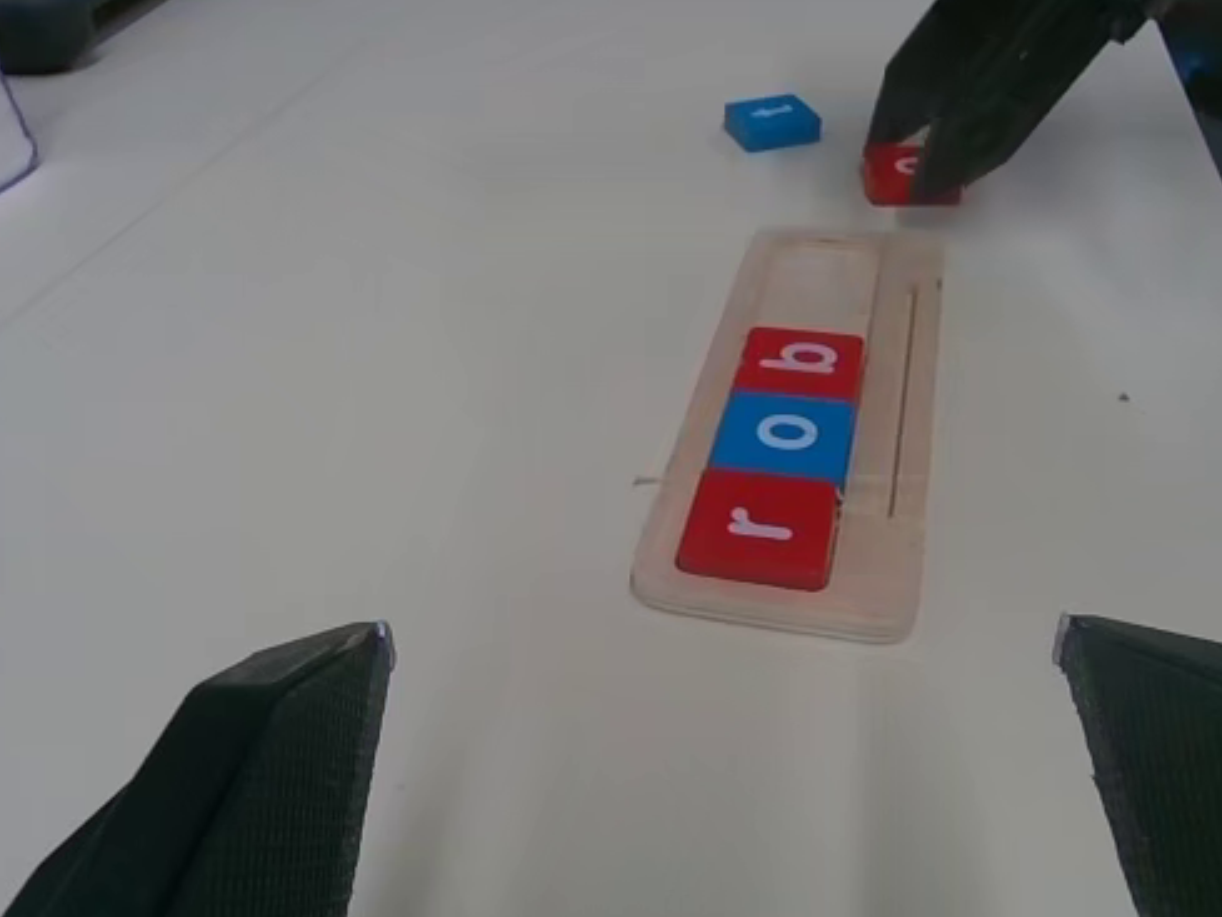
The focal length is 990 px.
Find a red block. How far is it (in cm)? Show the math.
Location: (758, 525)
Opposite edges: (687, 518), (833, 538)
Size in the image = sqrt((833 - 687)**2 + (538 - 518)**2) = 147 px
Actual size ~ 3.1 cm
Distance = focal length * actual size / size in the image = 990 * 3.1 / 147 = 20.9 cm
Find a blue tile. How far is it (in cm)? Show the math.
Location: (770, 433)
Opposite edges: (721, 425), (849, 446)
Size in the image = sqrt((849 - 721)**2 + (446 - 425)**2) = 130 px
Actual size ~ 3.0 cm
Distance = focal length * actual size / size in the image = 990 * 3.0 / 130 = 22.8 cm
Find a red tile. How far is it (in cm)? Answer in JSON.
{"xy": [885, 163], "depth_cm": 31.4}
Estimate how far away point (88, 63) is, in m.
0.461
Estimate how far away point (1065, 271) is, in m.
0.285
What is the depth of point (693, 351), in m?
0.265
